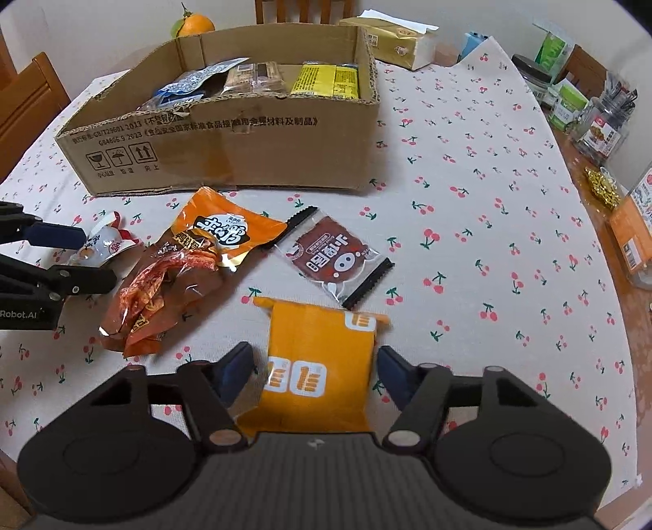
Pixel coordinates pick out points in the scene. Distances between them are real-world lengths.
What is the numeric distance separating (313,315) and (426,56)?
45.6 centimetres

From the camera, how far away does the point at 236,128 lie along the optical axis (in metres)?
0.167

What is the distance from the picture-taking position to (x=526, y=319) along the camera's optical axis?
0.172m

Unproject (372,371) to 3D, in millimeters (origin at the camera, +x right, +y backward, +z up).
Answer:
(31, -157, -50)

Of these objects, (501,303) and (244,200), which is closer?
(501,303)

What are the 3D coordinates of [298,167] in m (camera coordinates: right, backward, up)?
(-0.011, -0.197, 0.076)

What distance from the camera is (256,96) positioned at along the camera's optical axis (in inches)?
5.81

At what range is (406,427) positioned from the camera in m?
0.061

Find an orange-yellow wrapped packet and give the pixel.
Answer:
(322, 359)

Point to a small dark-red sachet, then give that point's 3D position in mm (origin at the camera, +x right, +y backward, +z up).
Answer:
(332, 257), at (11, -187, 13)

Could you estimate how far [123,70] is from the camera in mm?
399

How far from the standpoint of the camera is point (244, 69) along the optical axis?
0.882 ft

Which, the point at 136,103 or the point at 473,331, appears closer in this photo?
the point at 473,331

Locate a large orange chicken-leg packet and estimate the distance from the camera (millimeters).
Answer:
(192, 261), 165 millimeters

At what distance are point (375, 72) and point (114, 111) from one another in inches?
9.81

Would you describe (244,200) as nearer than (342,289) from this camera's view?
No

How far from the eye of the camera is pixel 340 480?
4.5cm

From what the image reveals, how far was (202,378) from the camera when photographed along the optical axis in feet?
0.271

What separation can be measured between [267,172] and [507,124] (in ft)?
1.069

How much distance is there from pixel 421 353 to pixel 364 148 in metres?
0.130
